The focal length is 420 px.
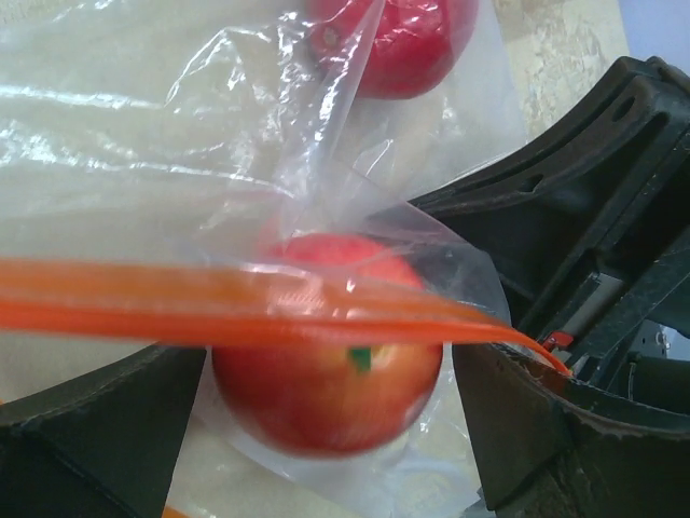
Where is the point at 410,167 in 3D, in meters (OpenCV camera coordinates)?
(0.034, -0.054, 0.238)

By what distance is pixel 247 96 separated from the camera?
0.178 m

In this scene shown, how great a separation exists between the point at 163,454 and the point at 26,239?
0.079 m

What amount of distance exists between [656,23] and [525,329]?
518 mm

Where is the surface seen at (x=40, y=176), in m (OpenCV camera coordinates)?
(-0.098, -0.027, 0.131)

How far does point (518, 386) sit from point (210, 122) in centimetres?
14.6

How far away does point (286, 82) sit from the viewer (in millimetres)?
190

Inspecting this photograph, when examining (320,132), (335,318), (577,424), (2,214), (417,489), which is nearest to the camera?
(577,424)

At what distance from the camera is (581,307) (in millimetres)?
141

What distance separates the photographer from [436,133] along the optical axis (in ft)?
0.830

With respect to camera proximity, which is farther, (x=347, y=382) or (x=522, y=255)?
(x=522, y=255)

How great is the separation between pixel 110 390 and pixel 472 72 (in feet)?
0.920

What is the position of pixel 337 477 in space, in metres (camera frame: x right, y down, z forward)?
(-0.006, 0.101, 0.196)

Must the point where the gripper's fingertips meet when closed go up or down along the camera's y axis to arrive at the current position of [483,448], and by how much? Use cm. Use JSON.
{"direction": "down", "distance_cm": 2.7}

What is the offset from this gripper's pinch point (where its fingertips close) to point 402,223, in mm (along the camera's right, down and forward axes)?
(30, -41, 27)

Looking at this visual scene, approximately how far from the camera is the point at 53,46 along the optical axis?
0.136m

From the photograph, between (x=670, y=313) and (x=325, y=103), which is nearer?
(x=670, y=313)

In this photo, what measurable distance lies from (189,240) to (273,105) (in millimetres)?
71

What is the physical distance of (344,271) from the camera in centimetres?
12.5

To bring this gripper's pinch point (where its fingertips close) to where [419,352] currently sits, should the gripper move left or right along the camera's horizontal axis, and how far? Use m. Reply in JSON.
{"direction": "right", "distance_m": 0.028}

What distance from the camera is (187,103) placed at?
16.1 centimetres

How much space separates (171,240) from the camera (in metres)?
0.156

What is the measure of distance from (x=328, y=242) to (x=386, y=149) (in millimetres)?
109

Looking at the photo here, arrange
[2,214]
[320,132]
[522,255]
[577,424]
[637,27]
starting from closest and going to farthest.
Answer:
[577,424]
[2,214]
[522,255]
[320,132]
[637,27]

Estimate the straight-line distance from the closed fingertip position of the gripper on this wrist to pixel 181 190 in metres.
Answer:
0.077

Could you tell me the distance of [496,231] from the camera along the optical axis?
159 mm
